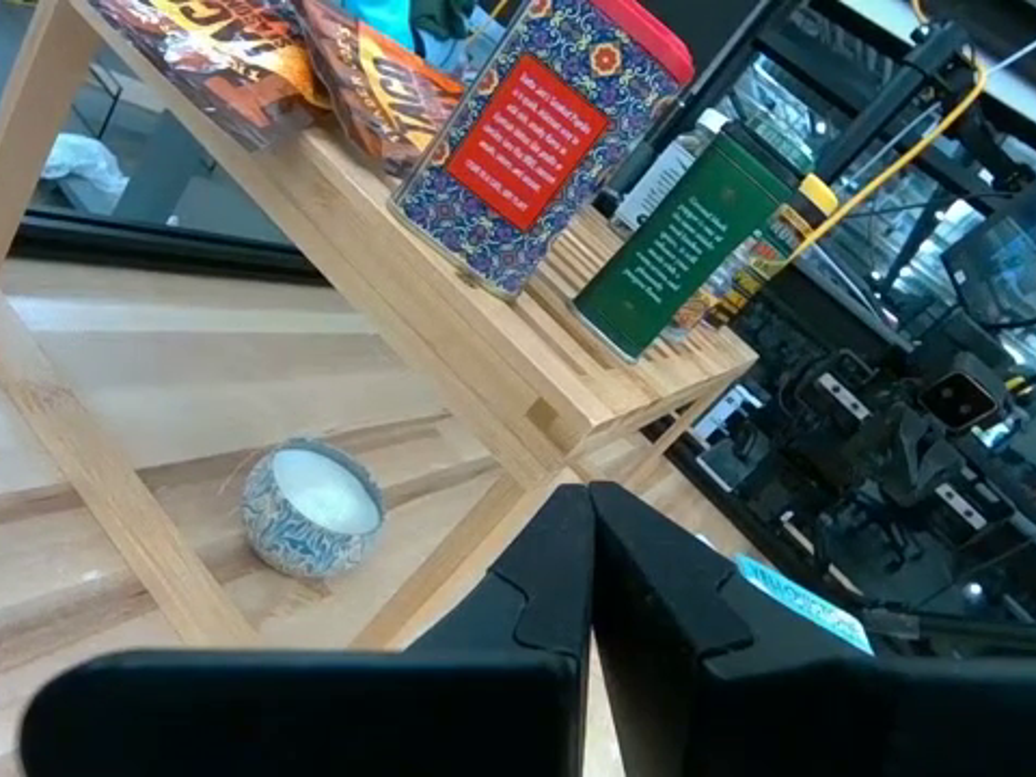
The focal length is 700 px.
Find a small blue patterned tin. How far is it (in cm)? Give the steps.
Pixel: (309, 549)
Edges: (247, 479), (372, 542)
Apparent size = sqrt((372 - 247)^2 + (542 - 479)^2) = 140 px
Actual size ≈ 6.3 cm
Distance from the camera = focal length * actual size / apparent size = 700 * 6.3 / 140 = 31.5 cm
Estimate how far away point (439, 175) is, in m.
0.194
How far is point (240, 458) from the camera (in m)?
0.341
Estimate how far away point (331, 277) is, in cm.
20.3
